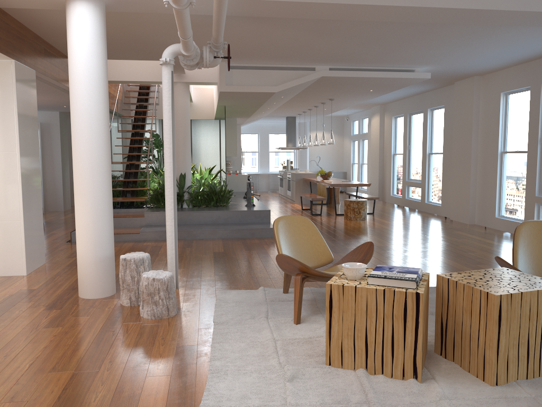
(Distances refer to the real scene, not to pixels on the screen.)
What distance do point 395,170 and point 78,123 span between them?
9956 millimetres

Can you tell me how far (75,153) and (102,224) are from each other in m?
0.66

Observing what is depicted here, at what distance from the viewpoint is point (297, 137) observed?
17427mm

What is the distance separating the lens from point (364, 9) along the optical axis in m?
4.38

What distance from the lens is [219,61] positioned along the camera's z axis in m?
4.94

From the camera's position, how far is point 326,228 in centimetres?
831

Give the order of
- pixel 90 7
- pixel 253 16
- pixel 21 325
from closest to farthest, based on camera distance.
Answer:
pixel 21 325 → pixel 90 7 → pixel 253 16

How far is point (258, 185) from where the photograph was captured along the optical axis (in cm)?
1731

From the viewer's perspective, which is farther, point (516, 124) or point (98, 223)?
point (516, 124)

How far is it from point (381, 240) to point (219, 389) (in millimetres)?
4949

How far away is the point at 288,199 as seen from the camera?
13881 mm

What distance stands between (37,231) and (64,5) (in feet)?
8.45

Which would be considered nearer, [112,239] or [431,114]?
[112,239]

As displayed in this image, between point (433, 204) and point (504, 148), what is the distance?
2599 mm

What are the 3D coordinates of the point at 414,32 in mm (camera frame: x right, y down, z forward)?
(1677, -1998, 5477)

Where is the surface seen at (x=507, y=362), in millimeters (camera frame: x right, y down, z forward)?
(1308, 877, 2597)

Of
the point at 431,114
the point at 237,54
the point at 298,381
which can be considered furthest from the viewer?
the point at 431,114

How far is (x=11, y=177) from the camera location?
16.3ft

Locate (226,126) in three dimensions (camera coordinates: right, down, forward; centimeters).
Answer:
(-115, -196, 1203)

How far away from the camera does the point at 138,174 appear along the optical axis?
30.4 ft

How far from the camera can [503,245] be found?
671 centimetres

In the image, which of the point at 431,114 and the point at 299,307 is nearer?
the point at 299,307

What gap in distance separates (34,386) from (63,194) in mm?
9464
